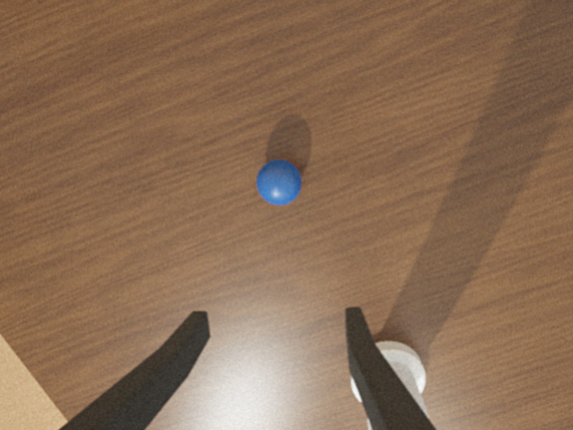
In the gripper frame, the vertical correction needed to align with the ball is 0.4in up.
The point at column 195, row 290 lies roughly 13.2in from the fingertips.
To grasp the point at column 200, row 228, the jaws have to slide left.
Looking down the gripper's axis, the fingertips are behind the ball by 9.3in.
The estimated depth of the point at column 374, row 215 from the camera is 15.5in.
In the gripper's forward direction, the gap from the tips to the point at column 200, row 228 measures 11.1in.
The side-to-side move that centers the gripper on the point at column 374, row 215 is 2.7in to the right.
